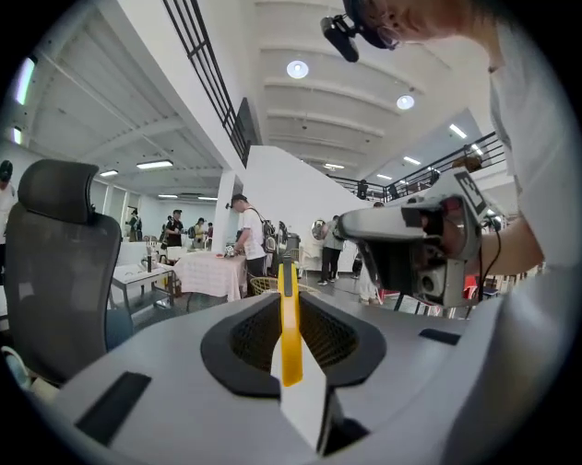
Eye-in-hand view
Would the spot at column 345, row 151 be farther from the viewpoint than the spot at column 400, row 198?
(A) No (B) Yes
B
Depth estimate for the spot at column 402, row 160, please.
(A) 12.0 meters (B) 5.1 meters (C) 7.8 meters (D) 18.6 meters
B
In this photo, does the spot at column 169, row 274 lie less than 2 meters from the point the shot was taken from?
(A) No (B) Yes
B
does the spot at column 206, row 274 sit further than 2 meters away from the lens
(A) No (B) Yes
A
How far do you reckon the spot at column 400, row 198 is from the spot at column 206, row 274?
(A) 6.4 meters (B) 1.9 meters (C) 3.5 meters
A
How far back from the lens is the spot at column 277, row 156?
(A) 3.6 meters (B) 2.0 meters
A
